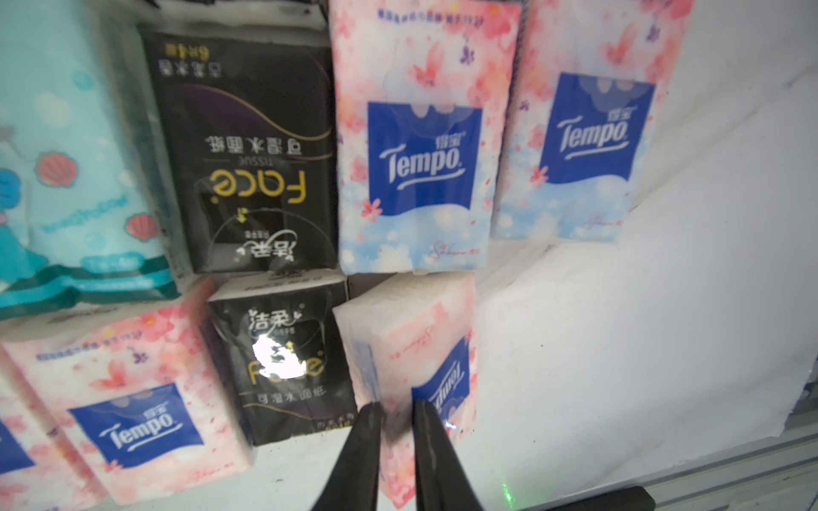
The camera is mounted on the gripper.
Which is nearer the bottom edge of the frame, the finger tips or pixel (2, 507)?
pixel (2, 507)
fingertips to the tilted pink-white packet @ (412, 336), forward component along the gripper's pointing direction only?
0.007 metres
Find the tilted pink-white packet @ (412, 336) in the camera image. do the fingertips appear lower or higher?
lower
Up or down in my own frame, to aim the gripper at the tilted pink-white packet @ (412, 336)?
up
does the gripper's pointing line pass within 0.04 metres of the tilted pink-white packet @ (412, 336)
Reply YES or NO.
YES
